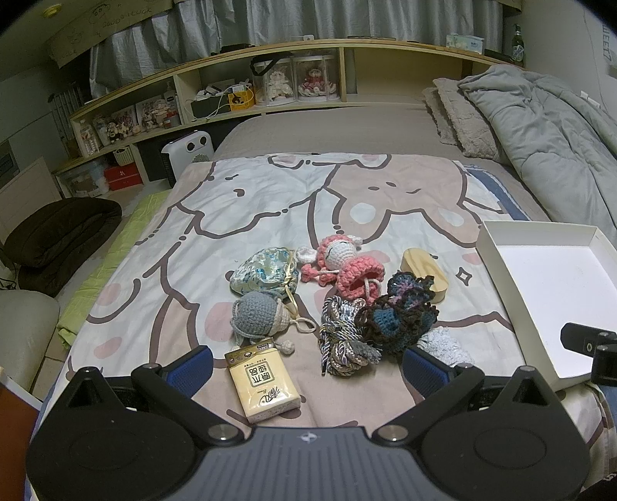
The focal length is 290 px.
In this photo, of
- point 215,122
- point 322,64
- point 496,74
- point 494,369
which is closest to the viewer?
point 494,369

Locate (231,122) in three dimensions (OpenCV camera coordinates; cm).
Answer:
(-34.1, -70.7, 110.9)

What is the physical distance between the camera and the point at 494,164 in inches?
27.47

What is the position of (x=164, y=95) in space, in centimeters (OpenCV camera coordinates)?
(-70.3, -91.0, 106.1)

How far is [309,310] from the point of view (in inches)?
13.97

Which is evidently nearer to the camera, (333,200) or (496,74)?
(333,200)

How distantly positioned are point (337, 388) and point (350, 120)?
0.948 meters

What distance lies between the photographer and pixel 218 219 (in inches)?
20.05

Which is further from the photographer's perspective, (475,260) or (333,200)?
(333,200)

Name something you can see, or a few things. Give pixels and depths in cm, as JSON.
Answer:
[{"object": "yellow tissue pack", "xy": [262, 380], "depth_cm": 26.4}, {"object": "cartoon blanket", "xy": [247, 200], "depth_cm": 55.3}]

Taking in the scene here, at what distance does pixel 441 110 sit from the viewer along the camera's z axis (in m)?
0.859

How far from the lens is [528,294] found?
0.336 meters

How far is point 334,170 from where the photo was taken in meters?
0.619

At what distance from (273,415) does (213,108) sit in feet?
4.269

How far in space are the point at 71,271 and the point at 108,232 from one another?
0.751ft

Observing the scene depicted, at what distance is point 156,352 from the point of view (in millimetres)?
305

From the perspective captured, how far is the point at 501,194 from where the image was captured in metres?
0.530

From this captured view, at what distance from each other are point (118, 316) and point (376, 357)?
342mm
